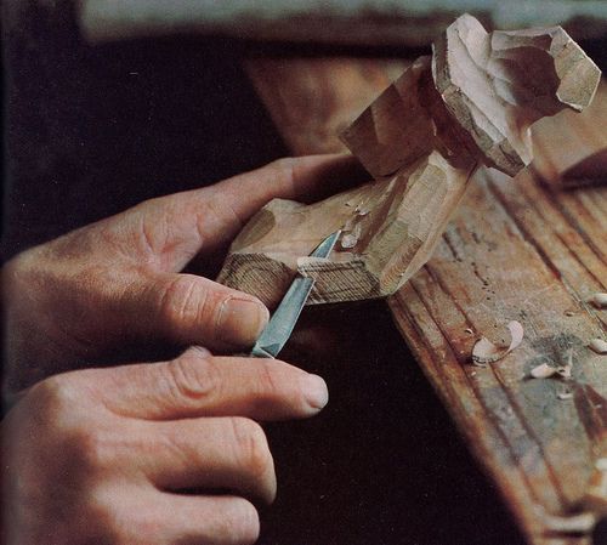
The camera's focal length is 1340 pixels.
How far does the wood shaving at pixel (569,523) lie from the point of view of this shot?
47.6 cm
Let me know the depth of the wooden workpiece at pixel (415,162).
56.1 cm
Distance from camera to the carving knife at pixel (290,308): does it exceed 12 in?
Yep
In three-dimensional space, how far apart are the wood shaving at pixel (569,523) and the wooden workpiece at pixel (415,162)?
16.7 cm
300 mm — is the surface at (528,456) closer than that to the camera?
Nope
